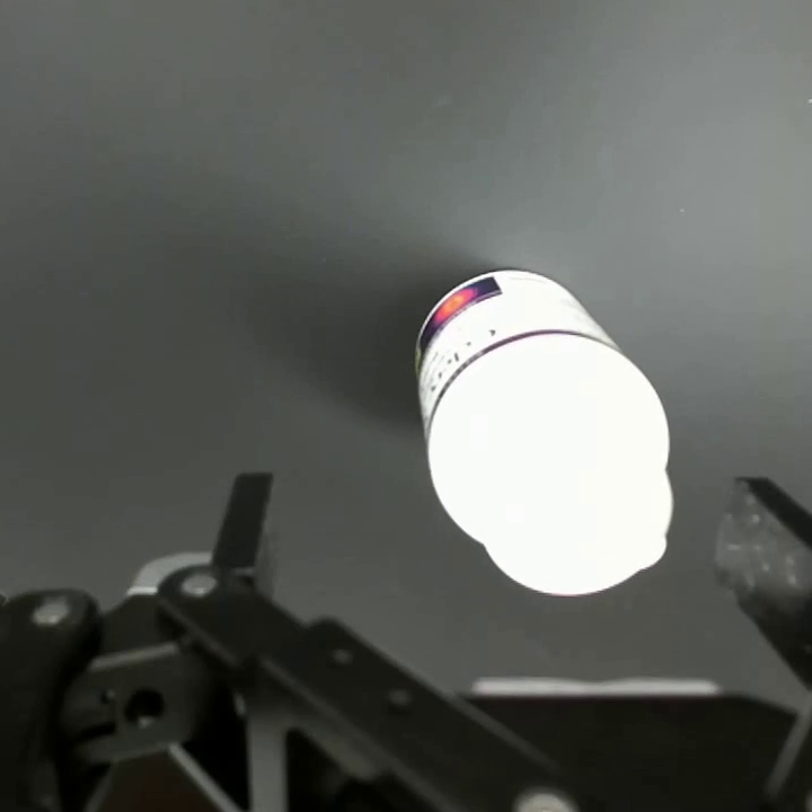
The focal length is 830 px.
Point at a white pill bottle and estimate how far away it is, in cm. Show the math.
Position in the image: (547, 430)
Endpoints: (428, 449), (664, 413)
Size in pixels = sqrt((664 - 428)^2 + (449 - 413)^2) = 239 px
True size: about 5.4 cm
Distance from the camera = focal length * true size / size in pixels = 830 * 5.4 / 239 = 18.8 cm
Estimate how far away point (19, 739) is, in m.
0.084
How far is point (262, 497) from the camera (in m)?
0.142
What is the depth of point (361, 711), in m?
0.083
